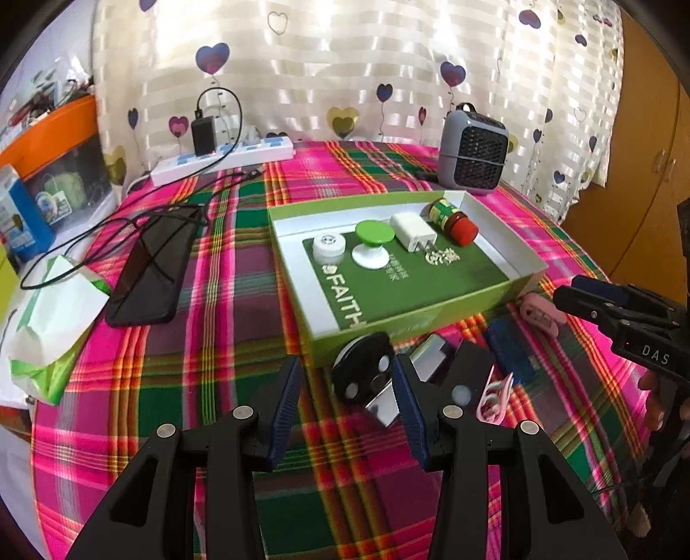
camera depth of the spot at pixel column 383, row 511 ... 0.105 meters
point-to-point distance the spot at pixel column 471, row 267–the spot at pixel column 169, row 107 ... 0.572 meters
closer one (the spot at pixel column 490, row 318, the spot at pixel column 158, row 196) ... the spot at pixel column 490, row 318
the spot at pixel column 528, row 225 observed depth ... 0.335 meters
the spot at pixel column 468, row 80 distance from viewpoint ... 0.416 meters
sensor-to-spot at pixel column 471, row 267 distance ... 0.242 meters
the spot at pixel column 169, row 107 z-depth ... 0.331 meters
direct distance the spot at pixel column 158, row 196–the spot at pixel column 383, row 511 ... 0.454 meters
